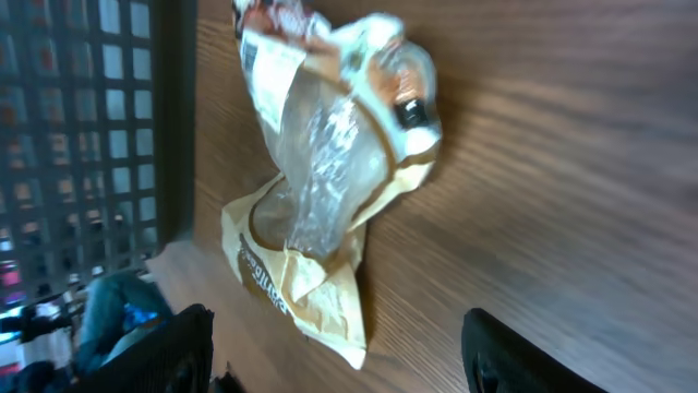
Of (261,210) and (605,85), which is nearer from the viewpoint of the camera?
(605,85)

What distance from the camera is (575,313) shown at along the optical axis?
136 mm

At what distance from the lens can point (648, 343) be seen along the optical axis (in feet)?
0.397

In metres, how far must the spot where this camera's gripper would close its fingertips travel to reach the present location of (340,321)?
0.114

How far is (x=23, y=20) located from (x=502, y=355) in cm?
35.2

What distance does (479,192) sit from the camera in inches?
6.22

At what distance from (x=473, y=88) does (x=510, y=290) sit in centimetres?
8.9

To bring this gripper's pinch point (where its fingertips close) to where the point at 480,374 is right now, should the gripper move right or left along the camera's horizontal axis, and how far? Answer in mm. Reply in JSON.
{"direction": "right", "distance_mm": 32}

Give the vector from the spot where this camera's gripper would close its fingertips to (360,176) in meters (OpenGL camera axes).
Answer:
(0.007, 0.043, -0.062)

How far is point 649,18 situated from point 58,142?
0.377m

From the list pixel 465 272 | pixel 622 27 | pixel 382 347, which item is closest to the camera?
pixel 622 27

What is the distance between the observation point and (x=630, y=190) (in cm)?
11.9

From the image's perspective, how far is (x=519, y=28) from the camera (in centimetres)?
13.7

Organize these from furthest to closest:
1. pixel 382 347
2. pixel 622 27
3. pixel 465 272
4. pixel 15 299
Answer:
pixel 15 299 → pixel 382 347 → pixel 465 272 → pixel 622 27

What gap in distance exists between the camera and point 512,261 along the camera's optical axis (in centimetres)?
15.2

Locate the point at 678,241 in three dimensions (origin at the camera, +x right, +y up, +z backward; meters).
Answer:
(0.106, -0.015, -0.112)

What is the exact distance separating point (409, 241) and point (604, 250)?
8.7cm

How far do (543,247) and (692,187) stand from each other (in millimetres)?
49

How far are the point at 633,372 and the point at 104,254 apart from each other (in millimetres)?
410

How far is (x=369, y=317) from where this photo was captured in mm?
221

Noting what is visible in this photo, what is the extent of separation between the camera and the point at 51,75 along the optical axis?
0.271 meters

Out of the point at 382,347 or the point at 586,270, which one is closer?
the point at 586,270

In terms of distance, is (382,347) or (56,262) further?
(56,262)

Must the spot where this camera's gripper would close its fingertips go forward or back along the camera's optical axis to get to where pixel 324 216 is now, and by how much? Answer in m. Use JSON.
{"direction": "forward", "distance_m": 0.076}

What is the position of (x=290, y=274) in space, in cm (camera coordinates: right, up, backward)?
(-3.0, -4.3, -19.3)

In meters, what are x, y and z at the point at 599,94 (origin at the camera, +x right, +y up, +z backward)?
(0.088, 0.035, -0.121)

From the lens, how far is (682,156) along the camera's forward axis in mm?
109
